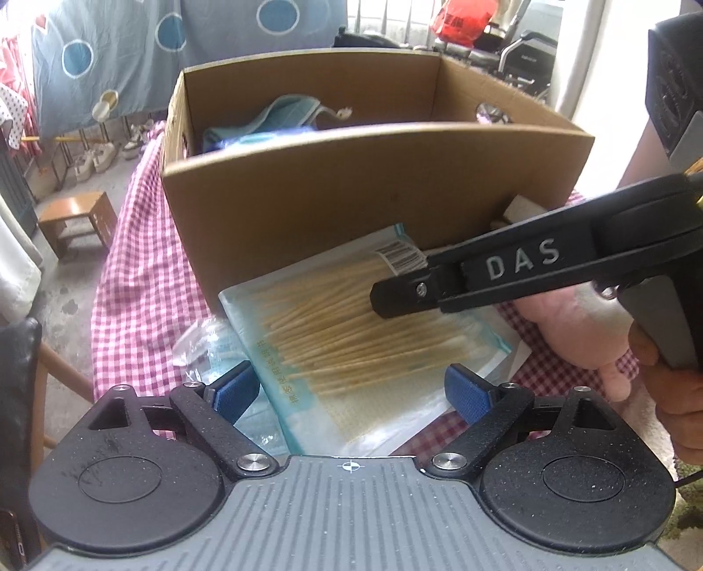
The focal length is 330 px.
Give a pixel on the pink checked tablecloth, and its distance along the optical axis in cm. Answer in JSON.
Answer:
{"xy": [145, 281], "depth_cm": 22.2}

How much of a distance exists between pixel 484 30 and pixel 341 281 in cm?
151.2

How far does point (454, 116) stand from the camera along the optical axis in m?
0.41

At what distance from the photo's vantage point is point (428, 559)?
0.117ft

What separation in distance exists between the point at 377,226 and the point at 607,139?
0.98 meters

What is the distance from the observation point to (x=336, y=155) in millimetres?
157

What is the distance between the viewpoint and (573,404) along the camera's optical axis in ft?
0.24

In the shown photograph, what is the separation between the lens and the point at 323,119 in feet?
1.14

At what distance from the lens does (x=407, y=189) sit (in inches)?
7.63

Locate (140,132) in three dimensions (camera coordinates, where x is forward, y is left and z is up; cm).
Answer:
(123.5, 104.2, 77.3)

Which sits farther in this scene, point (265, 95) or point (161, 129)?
point (161, 129)

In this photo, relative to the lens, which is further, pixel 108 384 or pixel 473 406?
pixel 108 384

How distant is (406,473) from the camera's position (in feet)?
0.19

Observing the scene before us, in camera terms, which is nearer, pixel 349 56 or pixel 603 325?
pixel 603 325

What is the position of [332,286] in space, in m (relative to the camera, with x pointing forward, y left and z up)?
(0.155, 0.010, 0.002)

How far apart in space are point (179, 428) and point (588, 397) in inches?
4.66

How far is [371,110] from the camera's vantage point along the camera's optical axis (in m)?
0.41

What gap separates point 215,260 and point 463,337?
13.8 cm
